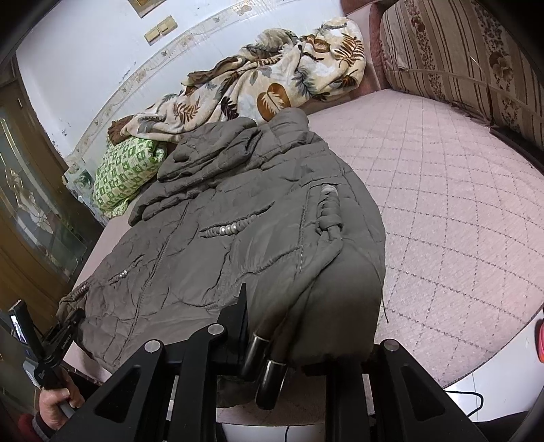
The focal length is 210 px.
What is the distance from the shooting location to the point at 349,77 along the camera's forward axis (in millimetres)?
455

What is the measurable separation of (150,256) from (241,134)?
272 millimetres

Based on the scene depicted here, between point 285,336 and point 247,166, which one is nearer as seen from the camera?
point 285,336

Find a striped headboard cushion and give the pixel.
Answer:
(459, 58)

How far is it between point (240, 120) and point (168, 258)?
1.158 ft

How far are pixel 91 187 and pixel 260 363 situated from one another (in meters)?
1.415

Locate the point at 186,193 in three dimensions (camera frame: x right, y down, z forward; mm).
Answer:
(-165, -83, 394)

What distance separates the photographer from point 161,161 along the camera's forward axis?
0.670 m

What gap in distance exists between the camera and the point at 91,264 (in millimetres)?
588

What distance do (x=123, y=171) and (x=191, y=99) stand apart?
1.264ft

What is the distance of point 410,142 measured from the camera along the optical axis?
0.246m

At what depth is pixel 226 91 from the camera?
57.7 centimetres

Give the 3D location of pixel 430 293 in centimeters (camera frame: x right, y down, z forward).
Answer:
(12.2, 4.5, 11.8)

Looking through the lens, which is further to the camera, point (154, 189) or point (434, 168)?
point (154, 189)

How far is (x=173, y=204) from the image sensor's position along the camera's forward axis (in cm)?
40.3

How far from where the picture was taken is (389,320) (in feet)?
0.410

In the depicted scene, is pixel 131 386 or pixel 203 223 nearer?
pixel 131 386

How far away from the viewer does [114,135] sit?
70.8 centimetres

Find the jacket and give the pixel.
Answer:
[238,221]
